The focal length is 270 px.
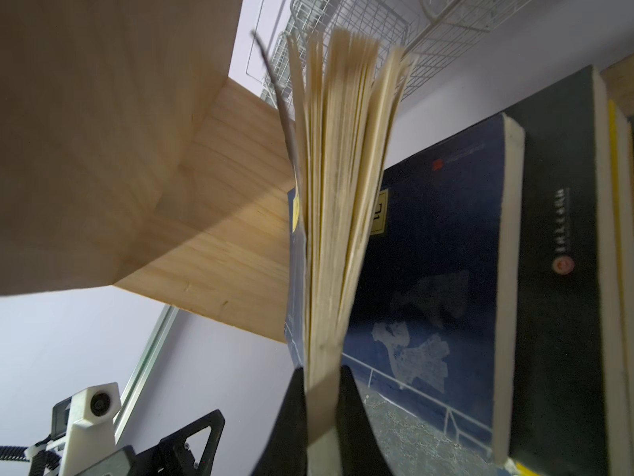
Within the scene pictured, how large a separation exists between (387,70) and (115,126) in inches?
4.10

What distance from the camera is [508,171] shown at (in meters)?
0.117

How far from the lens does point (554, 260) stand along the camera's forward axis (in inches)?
3.87

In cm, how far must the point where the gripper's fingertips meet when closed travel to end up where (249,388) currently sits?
61.4

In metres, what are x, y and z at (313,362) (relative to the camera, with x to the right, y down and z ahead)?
(-0.001, 0.032, 0.076)

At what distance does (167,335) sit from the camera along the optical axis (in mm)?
556

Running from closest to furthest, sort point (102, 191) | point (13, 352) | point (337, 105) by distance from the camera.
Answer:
point (337, 105) → point (102, 191) → point (13, 352)

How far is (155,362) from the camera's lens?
1.800ft

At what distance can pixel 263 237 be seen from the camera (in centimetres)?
25.4

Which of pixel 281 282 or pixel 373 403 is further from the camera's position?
pixel 373 403

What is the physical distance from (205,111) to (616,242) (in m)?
0.264

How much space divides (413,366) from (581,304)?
0.233ft

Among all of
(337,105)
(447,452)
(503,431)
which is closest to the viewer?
(337,105)

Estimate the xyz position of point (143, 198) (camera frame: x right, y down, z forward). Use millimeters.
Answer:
(-116, -25, 180)

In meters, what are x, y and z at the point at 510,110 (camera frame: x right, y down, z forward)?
(0.098, -0.061, 0.133)

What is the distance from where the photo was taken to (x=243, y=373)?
619 mm

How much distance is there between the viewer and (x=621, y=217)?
9.7cm

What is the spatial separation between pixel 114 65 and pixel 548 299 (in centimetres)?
17.1

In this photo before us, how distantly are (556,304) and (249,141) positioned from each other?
248mm

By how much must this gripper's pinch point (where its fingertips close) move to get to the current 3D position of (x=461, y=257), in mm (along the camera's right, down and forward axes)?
(68, -39, 30)

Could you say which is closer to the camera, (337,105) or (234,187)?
(337,105)

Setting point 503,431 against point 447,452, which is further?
point 447,452

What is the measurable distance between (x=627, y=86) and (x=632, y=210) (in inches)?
3.25

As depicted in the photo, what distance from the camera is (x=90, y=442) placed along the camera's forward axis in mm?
251

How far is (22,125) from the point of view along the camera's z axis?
62mm

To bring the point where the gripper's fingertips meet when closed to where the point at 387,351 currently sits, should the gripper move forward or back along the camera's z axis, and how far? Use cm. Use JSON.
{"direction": "forward", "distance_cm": 5.3}

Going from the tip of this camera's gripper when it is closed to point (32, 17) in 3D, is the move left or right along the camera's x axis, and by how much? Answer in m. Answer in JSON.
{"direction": "left", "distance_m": 0.063}
